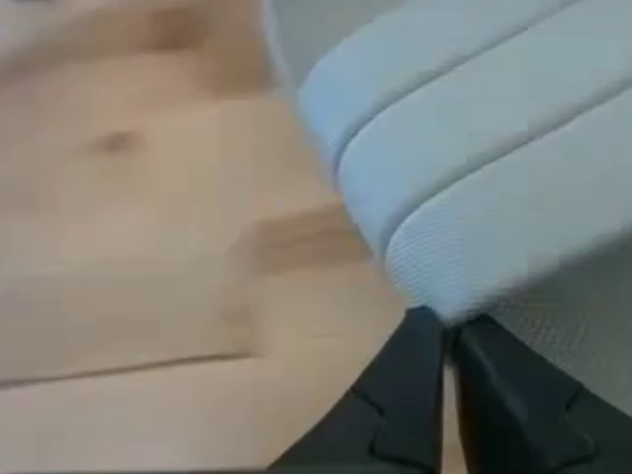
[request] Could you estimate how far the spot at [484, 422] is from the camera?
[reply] approximately 83 mm
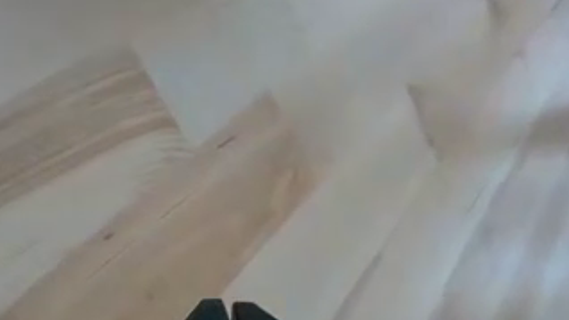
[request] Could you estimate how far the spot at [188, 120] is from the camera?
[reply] approximately 196 mm
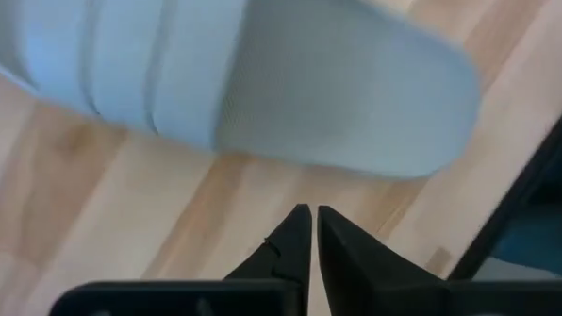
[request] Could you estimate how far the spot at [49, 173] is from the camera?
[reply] approximately 158 mm
